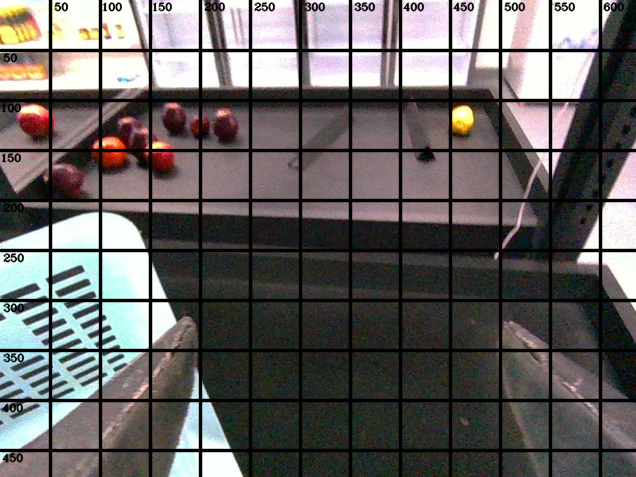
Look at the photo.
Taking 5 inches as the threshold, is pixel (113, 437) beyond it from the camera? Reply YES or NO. NO
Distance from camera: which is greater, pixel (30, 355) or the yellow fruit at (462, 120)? yellow fruit at (462, 120)
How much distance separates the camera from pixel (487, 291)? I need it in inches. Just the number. 28.3
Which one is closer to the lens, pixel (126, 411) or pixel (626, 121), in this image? pixel (126, 411)
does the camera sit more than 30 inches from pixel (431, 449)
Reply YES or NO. NO
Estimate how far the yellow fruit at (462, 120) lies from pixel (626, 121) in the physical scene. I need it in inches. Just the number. 26.2
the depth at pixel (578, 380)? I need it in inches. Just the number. 3.0
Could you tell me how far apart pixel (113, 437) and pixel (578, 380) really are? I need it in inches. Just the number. 3.1
